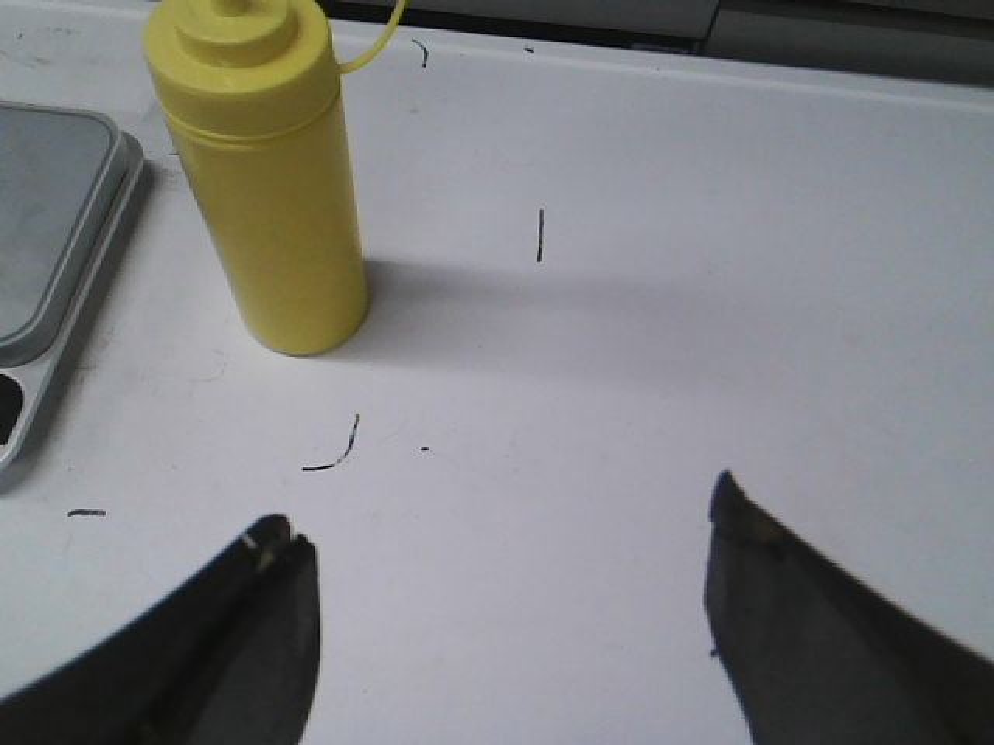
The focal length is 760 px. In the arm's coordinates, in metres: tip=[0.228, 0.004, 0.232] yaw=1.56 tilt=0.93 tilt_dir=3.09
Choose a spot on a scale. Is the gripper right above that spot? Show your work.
Scale: pixel (73, 169)
Going straight down, the gripper lands at: (485, 741)
Gap right in the picture ≈ -0.203 m
Gap up in the picture ≈ 0.250 m
Picture right, in the arm's axes = (cos(yaw), sin(yaw)) = (cos(1.56), sin(1.56)) = (0.011, 1.000)
Picture up, in the arm's axes = (-sin(yaw), cos(yaw)) = (-1.000, 0.011)
Move = gap right · picture right + gap up · picture up = -0.203 · (0.011, 1.000) + 0.250 · (-1.000, 0.011) = (-0.252, -0.200) m
Goal = tip + move = (0.228, 0.004) + (-0.252, -0.200) = (-0.024, -0.196) m
Length of the move = √((-0.252)² + (-0.200)²) = 0.322 m
Lined up (within 0.02 m)? 0.322 ≥ 0.02, so no
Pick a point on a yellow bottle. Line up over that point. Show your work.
Yellow bottle: pixel (246, 73)
Going straight down, the gripper lands at: (485, 741)
Gap right in the picture ≈ -0.078 m
Gap up in the picture ≈ 0.172 m
Picture right, in the arm's axes = (cos(yaw), sin(yaw)) = (cos(1.56), sin(1.56)) = (0.011, 1.000)
Picture up, in the arm's axes = (-sin(yaw), cos(yaw)) = (-1.000, 0.011)
Move = gap right · picture right + gap up · picture up = -0.078 · (0.011, 1.000) + 0.172 · (-1.000, 0.011) = (-0.173, -0.076) m
Goal = tip + move = (0.228, 0.004) + (-0.173, -0.076) = (0.055, -0.072) m
Length of the move = √((-0.173)² + (-0.076)²) = 0.189 m
Lined up to begin with (within 0.02 m)? 0.189 ≥ 0.02, so no
